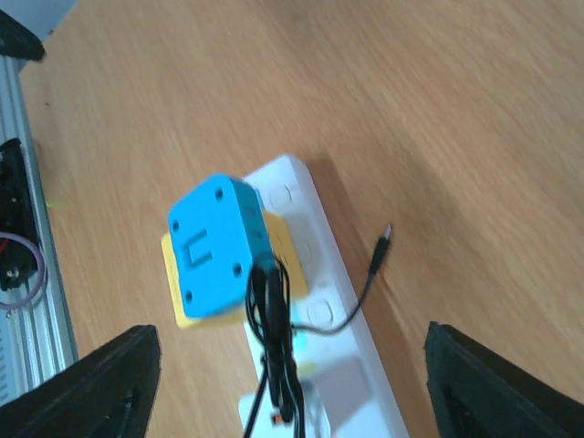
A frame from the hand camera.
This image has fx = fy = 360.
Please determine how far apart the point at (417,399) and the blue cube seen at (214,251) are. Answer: 15.6 cm
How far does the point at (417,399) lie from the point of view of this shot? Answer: 21.9 cm
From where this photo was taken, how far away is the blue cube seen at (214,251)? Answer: 17.2 cm
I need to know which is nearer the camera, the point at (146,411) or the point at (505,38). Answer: the point at (146,411)
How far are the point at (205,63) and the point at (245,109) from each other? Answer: 7.9 cm
